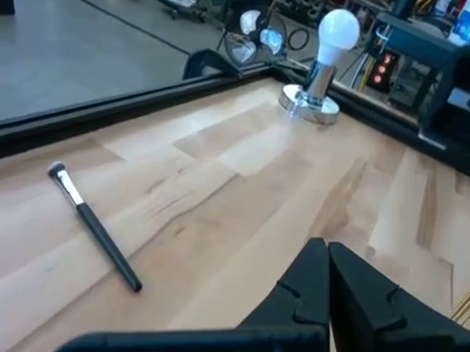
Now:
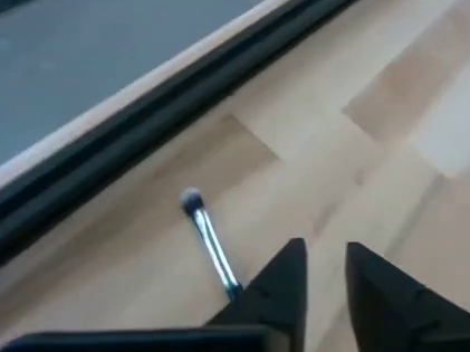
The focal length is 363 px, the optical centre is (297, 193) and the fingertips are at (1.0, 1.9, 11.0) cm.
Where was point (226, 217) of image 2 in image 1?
[81, 179]
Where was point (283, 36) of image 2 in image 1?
[130, 112]
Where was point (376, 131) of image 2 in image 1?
[194, 154]
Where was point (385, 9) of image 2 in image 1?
[202, 108]
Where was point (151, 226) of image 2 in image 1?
[21, 178]
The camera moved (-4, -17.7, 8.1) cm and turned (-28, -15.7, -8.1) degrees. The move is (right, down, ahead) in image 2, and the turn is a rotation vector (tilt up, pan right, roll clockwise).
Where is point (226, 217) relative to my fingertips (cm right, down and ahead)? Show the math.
In image 1: (81, 179)
Lens distortion: small
Without the rotation = (81, 179) rotated by (28, 15.7, 8.1) degrees = (194, -31)
Shift in y = -31 - 217 = -248 px
Pixels from centre = -31 - 193 = -224 px
Depth = (focal length · move down - pixels from centre · move ahead) / shift = (363 · (-17.7) - (-224) · 8.1) / (-248) = (-6425.1 - (-1814.4)) / (-248) = -4610.7 / (-248) = 18.6 cm
Right of the camera = (x - centre x) · depth / focal length = (226 - 297) · 18.6 / 363 = -3.6 cm
Down from the camera = (y - centre y) · depth / focal length = (217 - 193) · 18.6 / 363 = 1.2 cm
Offset = (right, down, depth) - fingertips = (-3.6, 1.2, 18.6) - (1.0, 1.9, 11.0) = (-4.6, -0.7, 7.6) cm
Between the fingers? no
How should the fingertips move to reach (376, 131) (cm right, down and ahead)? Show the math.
In image 1: (194, 154)
Lens distortion: small
Without the rotation = (194, 154) rotated by (28, 15.7, 8.1) degrees = (309, -58)
Shift in y = -58 - 131 = -189 px
Pixels from centre = -58 - 193 = -251 px
Depth = (focal length · move down - pixels from centre · move ahead) / shift = (363 · (-17.7) - (-251) · 8.1) / (-189) = (-6425.1 - (-2033.1)) / (-189) = -4392 / (-189) = 23.2 cm
Right of the camera = (x - centre x) · depth / focal length = (376 - 297) · 23.2 / 363 = 5.0 cm
Down from the camera = (y - centre y) · depth / focal length = (131 - 193) · 23.2 / 363 = -4.0 cm
Offset = (right, down, depth) - fingertips = (5.0, -4.0, 23.2) - (1.0, 1.9, 11.0) = (4.0, -5.9, 12.2) cm
Between the fingers? no
